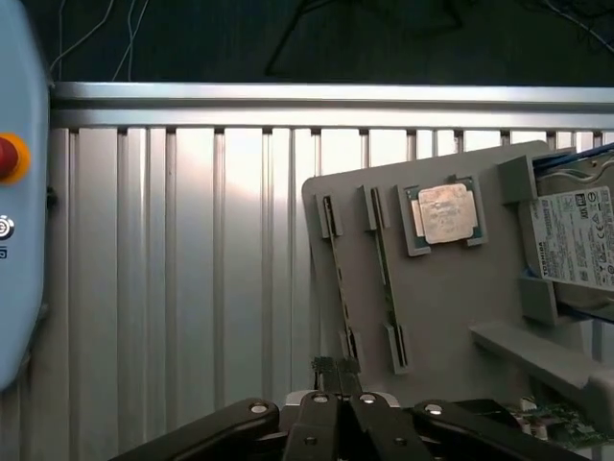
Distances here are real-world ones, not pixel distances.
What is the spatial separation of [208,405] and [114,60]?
119.7 centimetres

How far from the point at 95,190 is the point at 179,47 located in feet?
3.348

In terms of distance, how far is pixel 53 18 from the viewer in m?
1.165

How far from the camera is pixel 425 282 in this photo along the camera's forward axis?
1.001ft

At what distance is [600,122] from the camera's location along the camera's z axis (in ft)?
1.046

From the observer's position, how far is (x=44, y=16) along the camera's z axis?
3.832 feet

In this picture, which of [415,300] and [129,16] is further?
[129,16]

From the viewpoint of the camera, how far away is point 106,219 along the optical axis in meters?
0.307

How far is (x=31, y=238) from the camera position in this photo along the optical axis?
26.8 cm

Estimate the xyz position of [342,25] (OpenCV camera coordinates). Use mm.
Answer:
(110, -640, 1146)

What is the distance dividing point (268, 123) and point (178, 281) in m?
0.149

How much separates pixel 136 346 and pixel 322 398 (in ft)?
0.822

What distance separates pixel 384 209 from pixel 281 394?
0.170 m

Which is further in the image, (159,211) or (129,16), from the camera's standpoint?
(129,16)

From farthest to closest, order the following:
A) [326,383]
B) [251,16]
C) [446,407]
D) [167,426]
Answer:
[251,16] > [167,426] > [326,383] > [446,407]

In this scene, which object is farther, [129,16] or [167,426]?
[129,16]

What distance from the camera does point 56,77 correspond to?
45.40 inches

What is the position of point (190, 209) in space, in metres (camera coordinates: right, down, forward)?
(-0.095, -0.021, 0.309)

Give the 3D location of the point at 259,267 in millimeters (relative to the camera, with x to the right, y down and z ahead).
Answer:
(-38, 26, 309)

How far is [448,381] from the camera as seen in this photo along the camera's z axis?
0.997 ft

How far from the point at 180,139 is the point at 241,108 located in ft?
0.184

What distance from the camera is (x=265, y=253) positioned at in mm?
310

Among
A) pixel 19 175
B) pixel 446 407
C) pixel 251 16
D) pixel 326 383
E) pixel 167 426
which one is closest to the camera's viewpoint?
pixel 446 407
